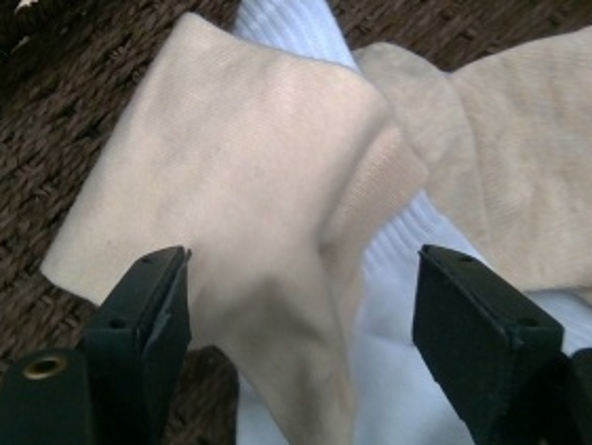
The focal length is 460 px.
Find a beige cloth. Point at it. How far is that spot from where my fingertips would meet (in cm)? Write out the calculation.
Where the fingertips would meet: pixel (298, 281), depth ~ 11.4 cm
Beige cloth: pixel (258, 169), depth ~ 10.8 cm
Ahead = object depth - fingertip depth = 10.8 - 11.4 = -0.6 cm
Right of the fingertips ~ -1.0 cm
Down from the fingertips ~ -2.7 cm
Distance = sqrt(ahead**2 + right**2 + down**2) = sqrt((-0.6)**2 + (-1.0)**2 + (-2.7)**2) = 2.9 cm
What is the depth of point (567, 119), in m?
0.15
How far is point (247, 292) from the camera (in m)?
0.11
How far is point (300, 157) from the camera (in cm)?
10.6
